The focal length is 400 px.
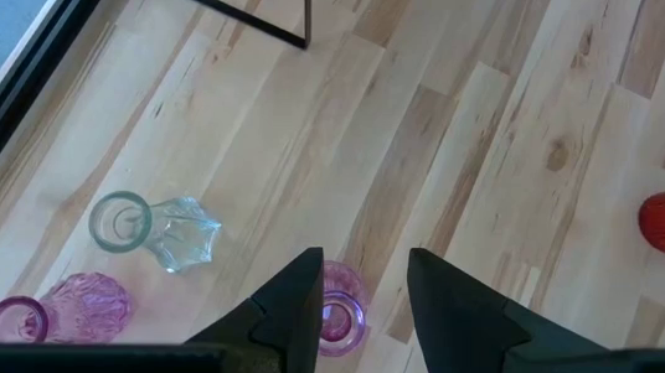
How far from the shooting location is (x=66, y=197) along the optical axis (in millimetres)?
360

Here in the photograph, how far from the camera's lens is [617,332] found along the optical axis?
357mm

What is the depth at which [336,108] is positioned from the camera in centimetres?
38.8

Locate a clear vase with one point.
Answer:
(159, 228)

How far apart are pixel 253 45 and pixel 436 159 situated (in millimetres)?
209

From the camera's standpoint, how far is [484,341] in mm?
65

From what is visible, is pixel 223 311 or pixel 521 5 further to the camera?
pixel 521 5

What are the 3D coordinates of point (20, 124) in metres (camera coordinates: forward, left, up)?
(0.371, 0.288, 0.057)

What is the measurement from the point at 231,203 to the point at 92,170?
131 millimetres

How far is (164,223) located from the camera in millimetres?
359

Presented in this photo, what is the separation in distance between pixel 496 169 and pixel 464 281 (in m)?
0.33

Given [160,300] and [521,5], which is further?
[521,5]

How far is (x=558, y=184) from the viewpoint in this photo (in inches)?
15.06

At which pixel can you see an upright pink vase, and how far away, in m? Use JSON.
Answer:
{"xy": [339, 317], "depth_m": 0.210}

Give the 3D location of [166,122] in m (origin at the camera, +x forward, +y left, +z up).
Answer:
(0.378, 0.155, 0.060)

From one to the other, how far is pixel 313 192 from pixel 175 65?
0.18 m

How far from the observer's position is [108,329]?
0.30 m

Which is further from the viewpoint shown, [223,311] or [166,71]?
[166,71]

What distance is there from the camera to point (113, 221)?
23.6 cm
